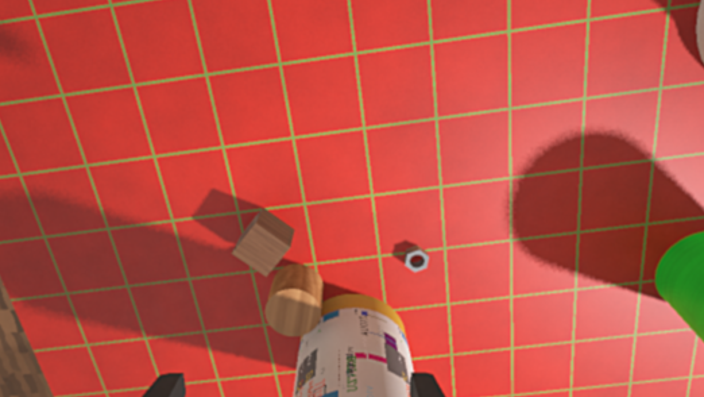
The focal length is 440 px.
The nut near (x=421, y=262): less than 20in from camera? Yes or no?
Yes.
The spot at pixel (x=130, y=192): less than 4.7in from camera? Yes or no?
No.
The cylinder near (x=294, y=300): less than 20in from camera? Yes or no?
Yes.
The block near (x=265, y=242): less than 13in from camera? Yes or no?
Yes.
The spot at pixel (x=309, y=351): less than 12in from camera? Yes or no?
Yes.
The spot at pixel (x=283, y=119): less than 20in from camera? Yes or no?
Yes.
